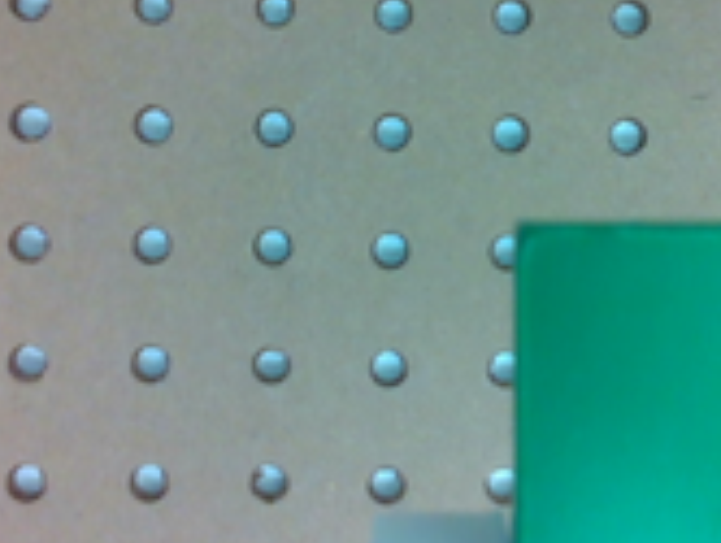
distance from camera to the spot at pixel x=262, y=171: 28.6 centimeters
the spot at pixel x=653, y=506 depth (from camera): 11.6 centimeters
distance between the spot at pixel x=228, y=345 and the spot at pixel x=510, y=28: 9.1 centimeters
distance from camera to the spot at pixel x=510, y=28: 28.3 centimeters
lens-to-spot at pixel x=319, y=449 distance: 28.9 centimeters
